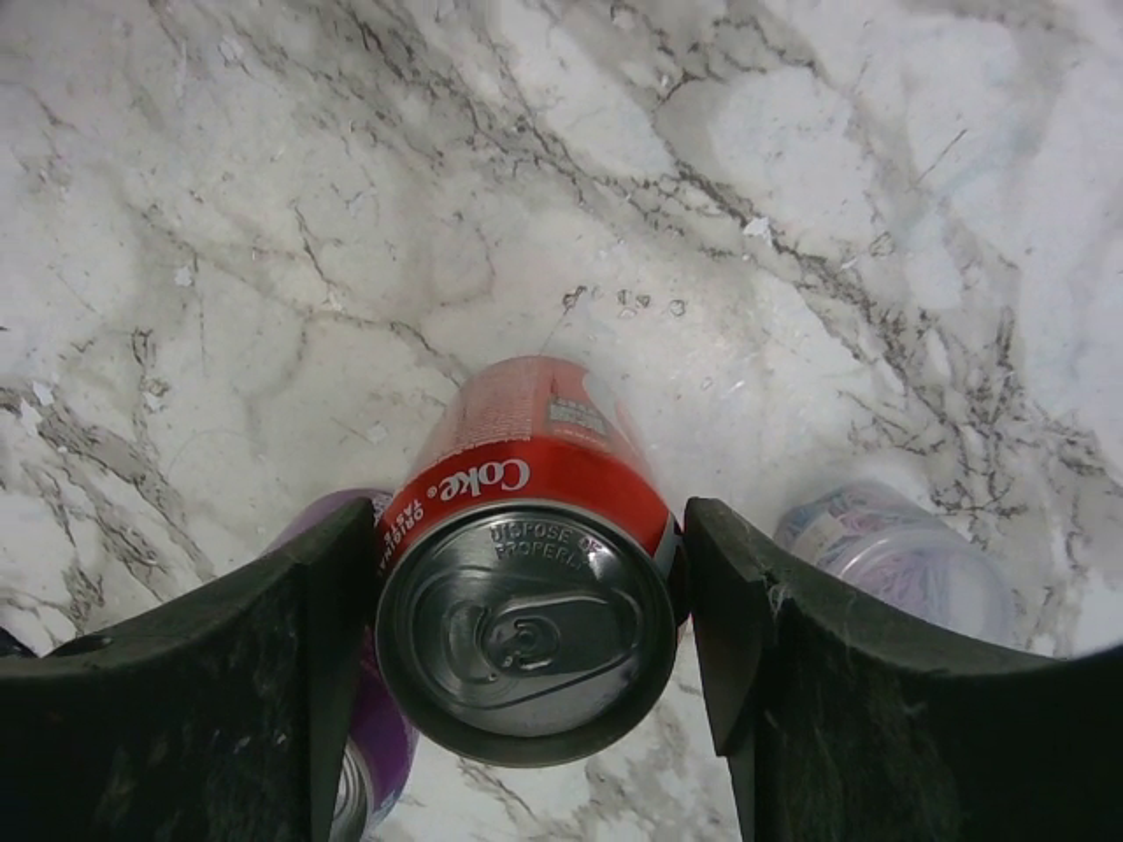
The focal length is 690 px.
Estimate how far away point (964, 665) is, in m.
0.059
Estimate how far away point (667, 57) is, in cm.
21.7
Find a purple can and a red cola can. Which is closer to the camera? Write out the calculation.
Purple can: at (379, 749), depth ≈ 15.0 cm
Red cola can: at (532, 613), depth ≈ 11.9 cm
Depths: 11.9 < 15.0
Answer: red cola can
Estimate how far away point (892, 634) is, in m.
0.075
